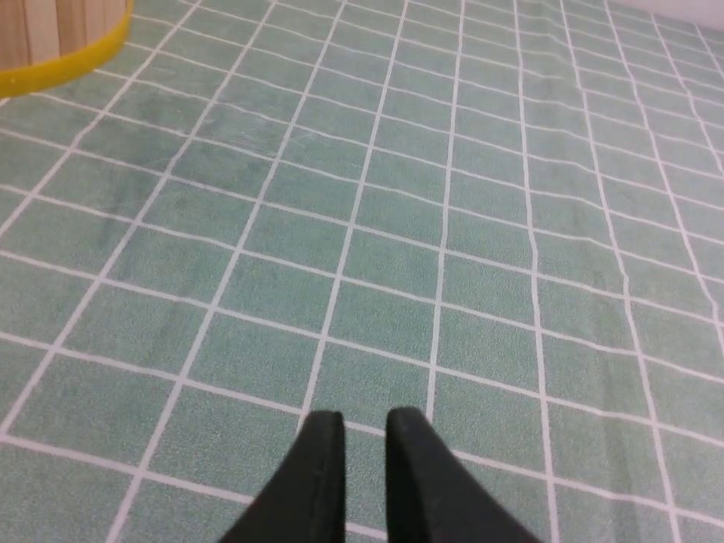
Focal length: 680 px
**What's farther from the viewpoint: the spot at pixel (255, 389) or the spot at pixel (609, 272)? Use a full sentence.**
Of the spot at pixel (255, 389) and the spot at pixel (609, 272), the one with the larger depth is the spot at pixel (609, 272).

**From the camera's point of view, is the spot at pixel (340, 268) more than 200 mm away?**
Yep.

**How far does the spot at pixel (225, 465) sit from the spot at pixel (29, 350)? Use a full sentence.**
The vector from the spot at pixel (29, 350) to the spot at pixel (225, 465) has a length of 86 mm.

